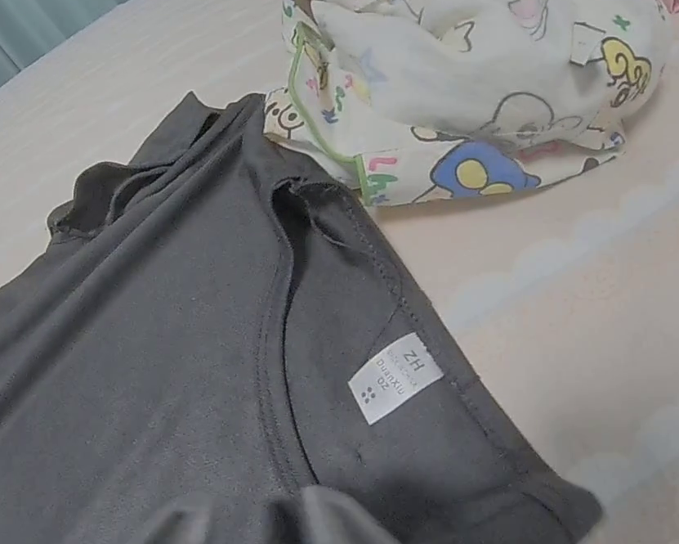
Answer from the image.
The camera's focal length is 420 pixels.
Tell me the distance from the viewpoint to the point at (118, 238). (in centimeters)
Roughly 23.0 centimeters.
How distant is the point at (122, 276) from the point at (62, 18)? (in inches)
Approximately 58.8 inches.
